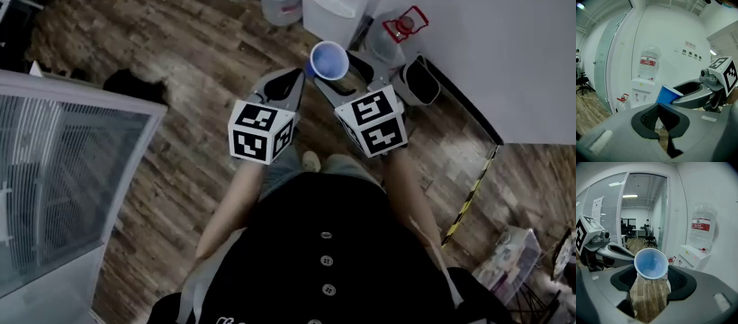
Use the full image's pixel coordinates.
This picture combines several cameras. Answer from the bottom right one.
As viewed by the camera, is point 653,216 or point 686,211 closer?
point 686,211

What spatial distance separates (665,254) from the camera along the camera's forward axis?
1.109 metres

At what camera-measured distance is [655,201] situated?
9.150 feet

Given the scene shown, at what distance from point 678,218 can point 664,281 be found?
1.327m

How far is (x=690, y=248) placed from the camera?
0.468 metres

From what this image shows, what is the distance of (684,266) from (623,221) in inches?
205.07

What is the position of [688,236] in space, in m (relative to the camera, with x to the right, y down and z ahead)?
(0.510, -0.098, 0.713)

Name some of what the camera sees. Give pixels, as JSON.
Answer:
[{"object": "glass door", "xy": [662, 222]}]

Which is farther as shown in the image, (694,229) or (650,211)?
(650,211)

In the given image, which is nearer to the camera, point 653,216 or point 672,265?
point 672,265

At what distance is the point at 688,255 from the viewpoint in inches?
16.70

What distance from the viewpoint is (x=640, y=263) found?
0.322ft

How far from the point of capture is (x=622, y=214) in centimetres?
341.8

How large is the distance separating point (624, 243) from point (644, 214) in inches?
143.32

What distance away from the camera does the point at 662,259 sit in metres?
0.103

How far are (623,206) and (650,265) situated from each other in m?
5.277

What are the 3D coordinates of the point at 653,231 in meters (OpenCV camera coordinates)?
(-0.222, -0.794, 3.212)

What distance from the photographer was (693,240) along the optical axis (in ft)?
1.401
